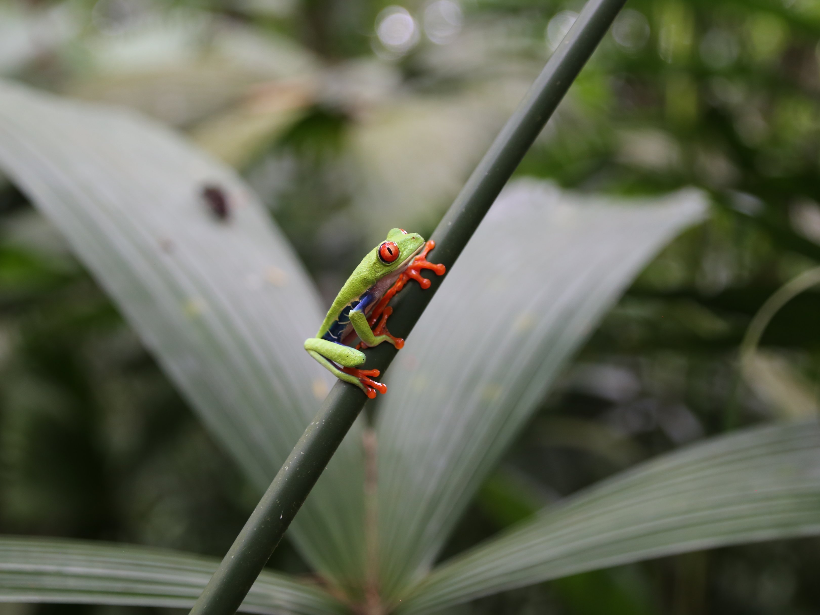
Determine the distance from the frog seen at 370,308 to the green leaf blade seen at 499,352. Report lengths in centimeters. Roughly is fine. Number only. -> 6
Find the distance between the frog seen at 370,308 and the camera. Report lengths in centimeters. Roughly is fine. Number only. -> 25
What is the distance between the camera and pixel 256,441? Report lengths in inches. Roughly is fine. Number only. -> 10
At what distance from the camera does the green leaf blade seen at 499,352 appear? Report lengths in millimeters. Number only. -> 277
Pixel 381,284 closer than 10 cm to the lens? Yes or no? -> No.
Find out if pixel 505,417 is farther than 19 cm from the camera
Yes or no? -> Yes.
